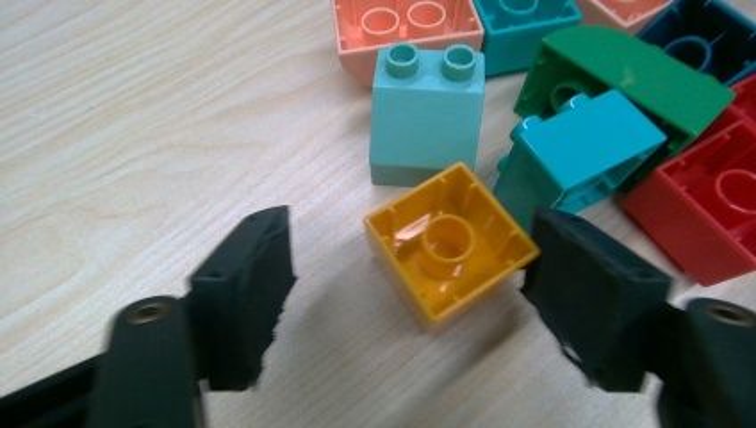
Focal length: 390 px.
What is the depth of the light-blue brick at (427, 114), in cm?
11.3
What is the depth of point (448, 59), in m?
0.110
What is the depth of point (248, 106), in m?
0.148
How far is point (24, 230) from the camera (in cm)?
13.0
